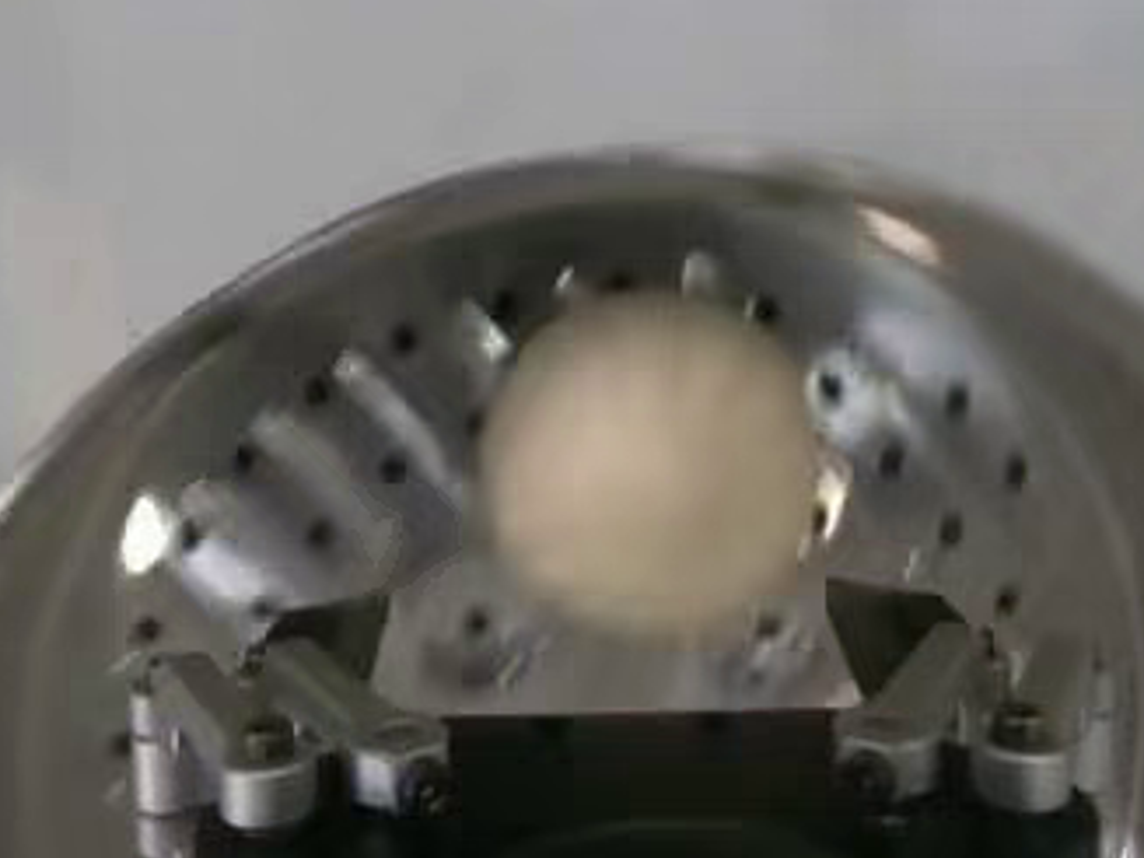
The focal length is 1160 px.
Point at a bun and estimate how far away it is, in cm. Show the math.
Pixel: (648, 467)
Edge pixels: (477, 469), (830, 469)
Size in pixels = 830 - 477 = 353 px
True size ≈ 7.8 cm
Distance = focal length · true size / size in pixels = 1160 · 7.8 / 353 = 25.6 cm
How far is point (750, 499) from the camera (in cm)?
24.3
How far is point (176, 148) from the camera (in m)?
0.400
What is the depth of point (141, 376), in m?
0.190
